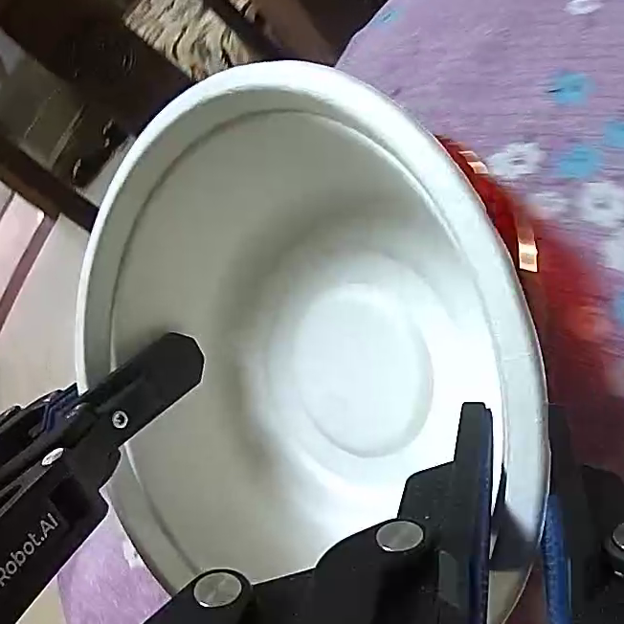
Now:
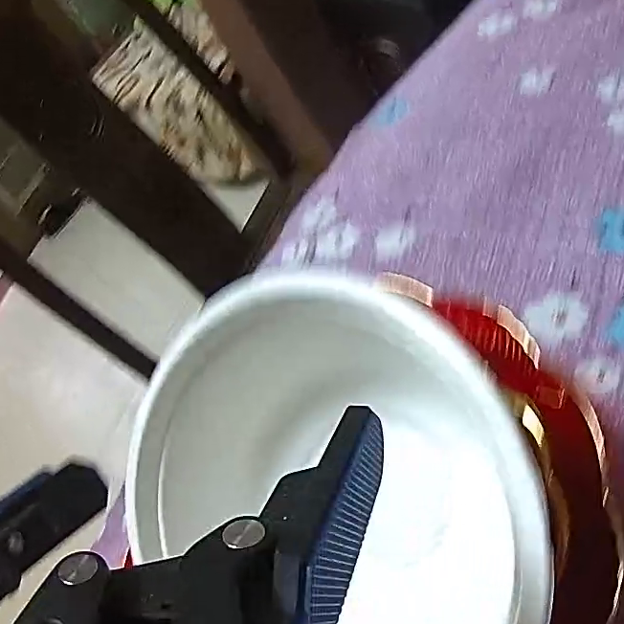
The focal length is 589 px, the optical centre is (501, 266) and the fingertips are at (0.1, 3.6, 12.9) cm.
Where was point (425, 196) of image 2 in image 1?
[410, 80]
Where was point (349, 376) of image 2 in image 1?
[330, 210]
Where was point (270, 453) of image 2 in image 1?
[253, 290]
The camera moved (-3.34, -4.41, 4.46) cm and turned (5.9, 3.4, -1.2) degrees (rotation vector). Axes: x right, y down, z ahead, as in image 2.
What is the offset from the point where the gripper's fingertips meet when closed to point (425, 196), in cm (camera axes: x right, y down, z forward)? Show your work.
In image 1: (410, 80)
Lens distortion: too large to triangulate
Estimated depth ≈ 30.6 cm
Right of the camera = (x - centre x) · depth / focal length = (425 - 501) · 30.6 / 589 = -3.9 cm
Down from the camera = (y - centre y) · depth / focal length = (196 - 266) · 30.6 / 589 = -3.6 cm
Offset = (right, down, depth) - fingertips = (-3.9, -3.6, 30.6) - (0.1, 3.6, 12.9) = (-4.0, -7.2, 17.7) cm
Would closing now pinch that exact spot? no
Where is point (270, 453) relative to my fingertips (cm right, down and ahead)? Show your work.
In image 1: (253, 290)
Lens distortion: too large to triangulate
Estimated depth ≈ 18.7 cm
Right of the camera ≈ -8.1 cm
Down from the camera ≈ 6.5 cm
Offset = (right, down, depth) - fingertips = (-8.1, 6.5, 18.7) - (0.1, 3.6, 12.9) = (-8.2, 2.9, 5.8) cm
Would closing now pinch that exact spot? no
